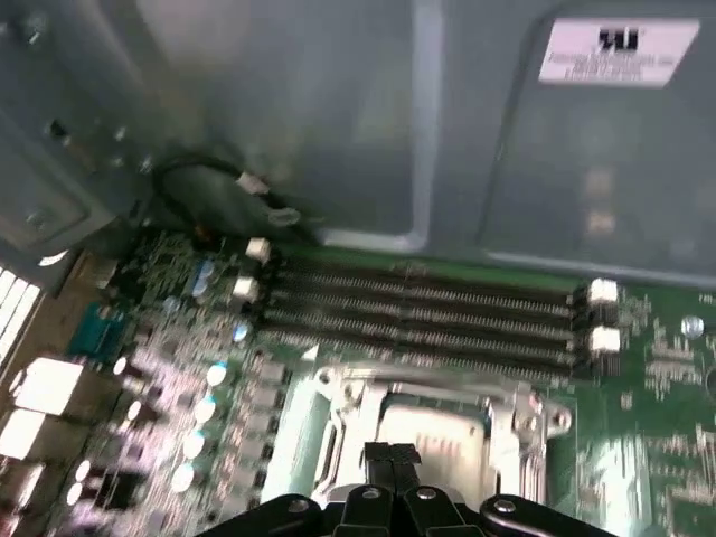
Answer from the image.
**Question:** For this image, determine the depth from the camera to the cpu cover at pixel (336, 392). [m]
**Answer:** 0.18 meters

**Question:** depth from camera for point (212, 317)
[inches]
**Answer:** 8 inches

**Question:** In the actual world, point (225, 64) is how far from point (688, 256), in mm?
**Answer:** 181 millimeters

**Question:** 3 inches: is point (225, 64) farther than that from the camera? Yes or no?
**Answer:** yes

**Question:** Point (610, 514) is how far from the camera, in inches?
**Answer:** 6 inches

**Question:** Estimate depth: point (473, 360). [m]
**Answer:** 0.18 meters

